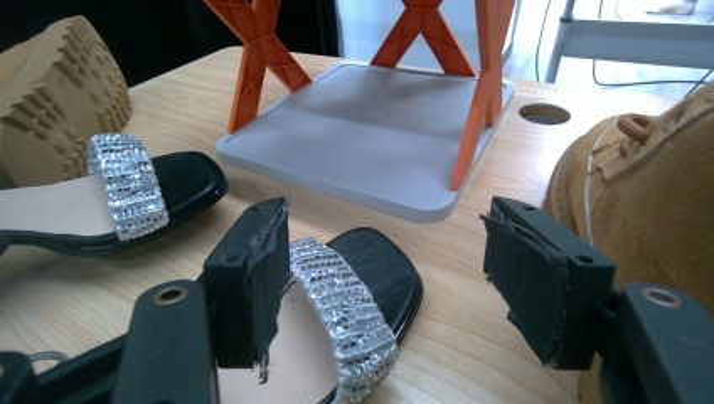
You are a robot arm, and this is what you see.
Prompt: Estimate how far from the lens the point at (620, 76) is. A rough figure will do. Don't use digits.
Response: one hundred eighty-four centimetres

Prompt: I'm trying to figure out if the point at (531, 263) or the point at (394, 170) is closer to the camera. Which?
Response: the point at (531, 263)

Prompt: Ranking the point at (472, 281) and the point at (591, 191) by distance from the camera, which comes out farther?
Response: the point at (472, 281)

